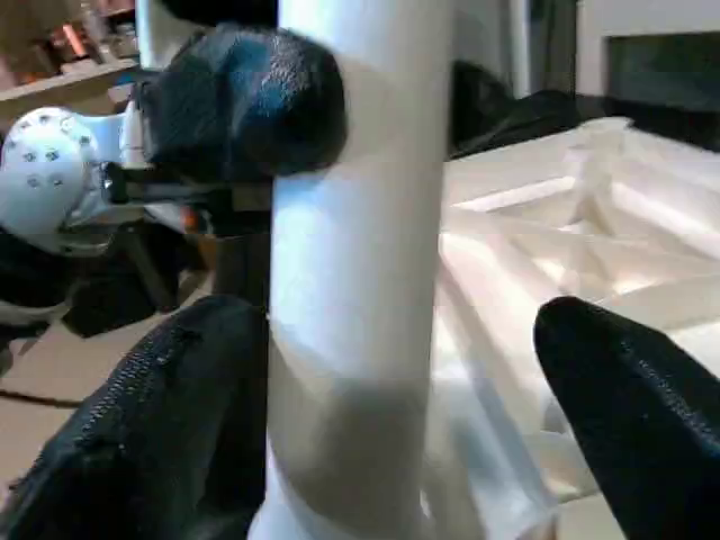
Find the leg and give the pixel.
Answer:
[348,281]

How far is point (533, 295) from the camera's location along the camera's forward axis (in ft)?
1.13

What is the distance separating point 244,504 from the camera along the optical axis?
250mm

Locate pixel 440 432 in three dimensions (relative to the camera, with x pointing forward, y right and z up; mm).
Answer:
(245, 46, -88)

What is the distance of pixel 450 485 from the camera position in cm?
21.7

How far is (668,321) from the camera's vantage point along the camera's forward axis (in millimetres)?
289

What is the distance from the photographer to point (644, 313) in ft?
0.97

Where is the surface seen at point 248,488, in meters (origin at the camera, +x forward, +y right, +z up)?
(0.259, -0.064, -0.127)

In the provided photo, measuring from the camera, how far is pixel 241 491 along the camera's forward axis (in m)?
0.26

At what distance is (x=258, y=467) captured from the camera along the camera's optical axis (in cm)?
27.2

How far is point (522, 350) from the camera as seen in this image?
29.6cm
